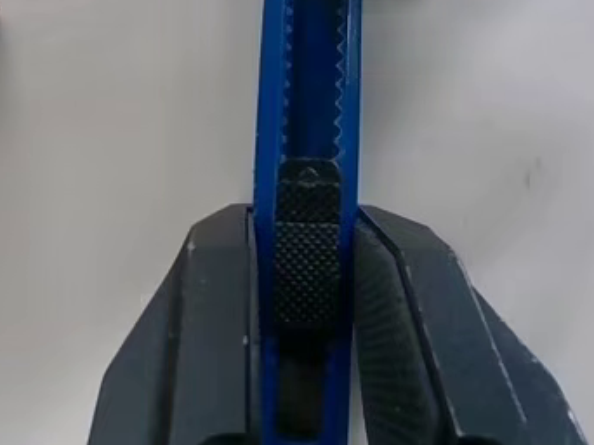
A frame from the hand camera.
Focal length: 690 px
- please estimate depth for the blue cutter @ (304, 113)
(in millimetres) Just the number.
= 100
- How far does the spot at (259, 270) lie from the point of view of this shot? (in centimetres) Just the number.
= 9.4
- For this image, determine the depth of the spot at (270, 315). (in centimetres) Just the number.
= 9.4
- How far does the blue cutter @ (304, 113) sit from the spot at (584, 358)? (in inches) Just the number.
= 2.1
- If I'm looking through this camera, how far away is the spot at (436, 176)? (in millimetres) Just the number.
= 106
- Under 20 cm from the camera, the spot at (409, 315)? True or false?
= true
